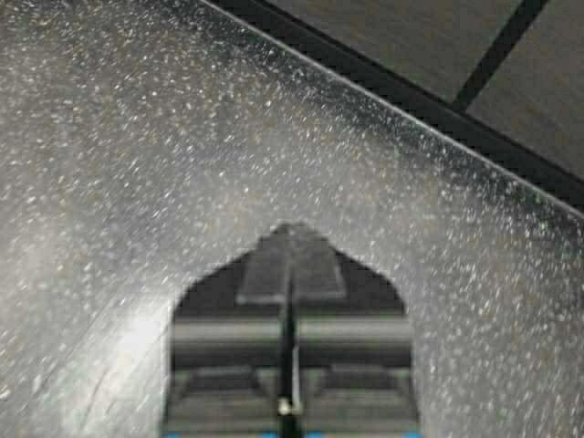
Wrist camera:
> If I'm looking through this camera, how far away is the spot at column 97, row 130? Reply in plain English.
19.4 inches, roughly.
> If I'm looking through this camera, how far away is the spot at column 290, row 60? Reply in plain English.
21.7 inches, roughly.
> If I'm looking through this camera, how far away is the spot at column 464, row 126? Reply in plain English.
20.2 inches, roughly.
> If I'm looking through this camera, how far away is the spot at column 220, row 255? Reply in plain English.
18.4 inches, roughly.
> If I'm looking through this camera, how far away is the spot at column 199, row 74? Reply in plain English.
20.8 inches, roughly.
> If I'm looking through this camera, how far away is the spot at column 250, row 62? Reply in plain English.
21.4 inches, roughly.
> What depth does the camera see the spot at column 484, row 260 at? Reply in plain English.
I'd say 19.7 inches.
